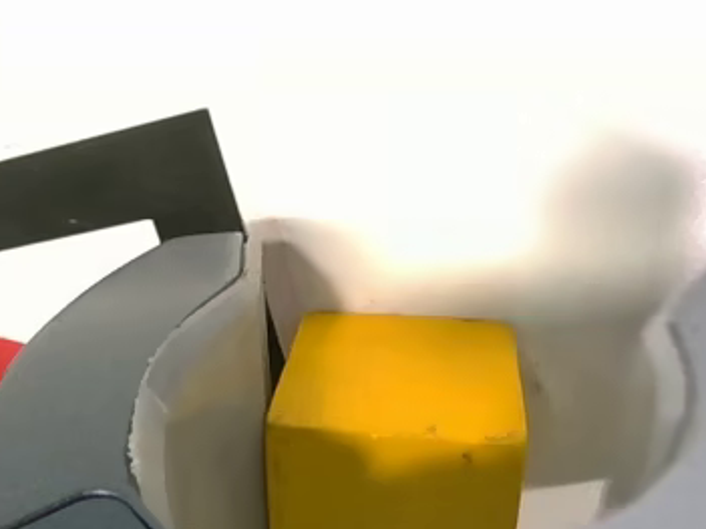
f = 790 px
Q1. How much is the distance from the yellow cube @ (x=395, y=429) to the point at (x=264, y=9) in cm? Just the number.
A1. 7.4

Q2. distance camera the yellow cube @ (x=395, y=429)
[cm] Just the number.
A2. 12.2

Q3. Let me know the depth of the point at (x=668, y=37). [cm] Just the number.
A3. 13.2

